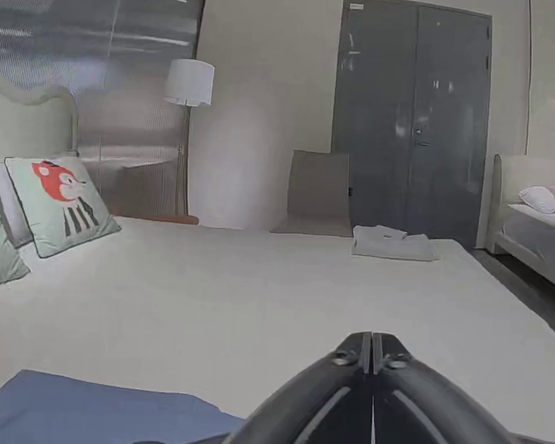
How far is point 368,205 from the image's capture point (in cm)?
283.6

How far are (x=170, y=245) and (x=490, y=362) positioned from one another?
3.523ft

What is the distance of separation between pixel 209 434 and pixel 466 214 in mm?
2969

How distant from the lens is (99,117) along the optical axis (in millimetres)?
1870

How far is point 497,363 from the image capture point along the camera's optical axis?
45.9cm

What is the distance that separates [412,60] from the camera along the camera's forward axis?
247.4cm

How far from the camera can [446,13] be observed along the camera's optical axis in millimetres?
2292

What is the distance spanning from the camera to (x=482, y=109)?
7.924 ft

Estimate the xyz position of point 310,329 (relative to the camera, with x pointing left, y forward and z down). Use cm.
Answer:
(-5.9, 64.8, 22.1)

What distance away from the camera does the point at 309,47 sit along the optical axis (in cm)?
264.2

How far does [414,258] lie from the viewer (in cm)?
102.3

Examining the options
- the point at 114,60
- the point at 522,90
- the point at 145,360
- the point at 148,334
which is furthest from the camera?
the point at 522,90

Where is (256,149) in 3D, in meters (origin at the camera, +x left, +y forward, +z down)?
(0.205, 2.900, -0.637)

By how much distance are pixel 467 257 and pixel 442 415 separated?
1162 mm

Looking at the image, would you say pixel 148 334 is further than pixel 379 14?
No

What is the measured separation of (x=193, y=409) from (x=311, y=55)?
2853 millimetres

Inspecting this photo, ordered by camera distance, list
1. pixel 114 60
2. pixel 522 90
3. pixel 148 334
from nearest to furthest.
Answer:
pixel 148 334, pixel 114 60, pixel 522 90

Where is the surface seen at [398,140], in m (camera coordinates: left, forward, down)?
(-1.048, 2.658, -0.723)

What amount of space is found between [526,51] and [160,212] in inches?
146.41

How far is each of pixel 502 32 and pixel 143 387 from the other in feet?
11.60

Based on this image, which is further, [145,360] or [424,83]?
[424,83]

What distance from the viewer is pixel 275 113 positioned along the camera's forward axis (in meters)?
2.81

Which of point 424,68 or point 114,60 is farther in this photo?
point 424,68
